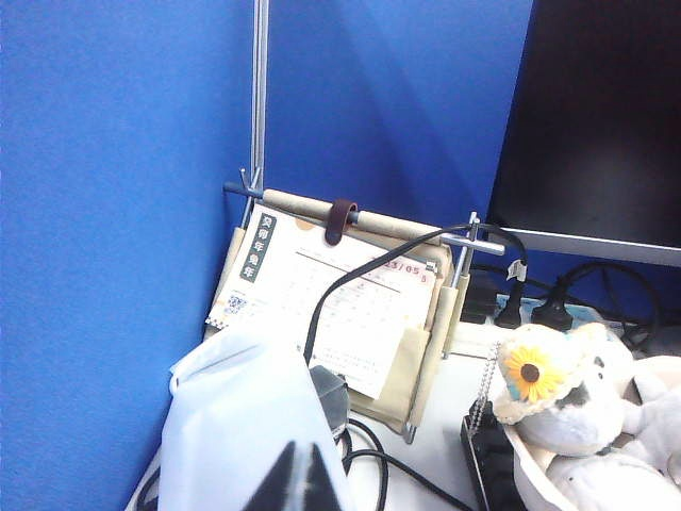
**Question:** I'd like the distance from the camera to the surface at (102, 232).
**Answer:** 0.238m

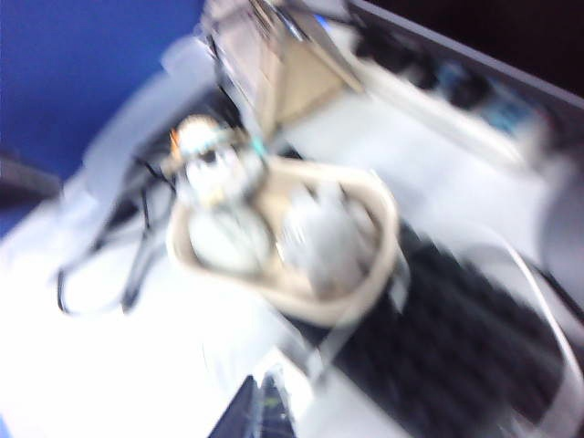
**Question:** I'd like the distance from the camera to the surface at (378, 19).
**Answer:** 0.328m

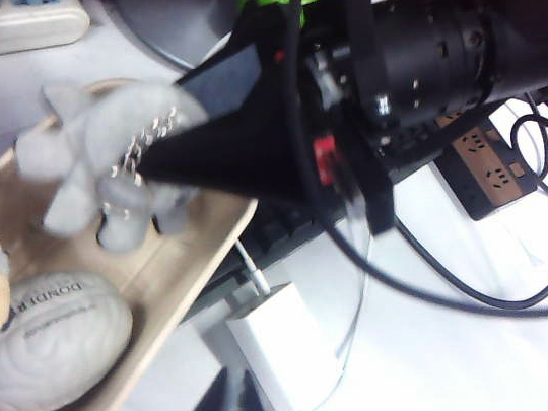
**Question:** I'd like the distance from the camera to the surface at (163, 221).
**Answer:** 0.229m

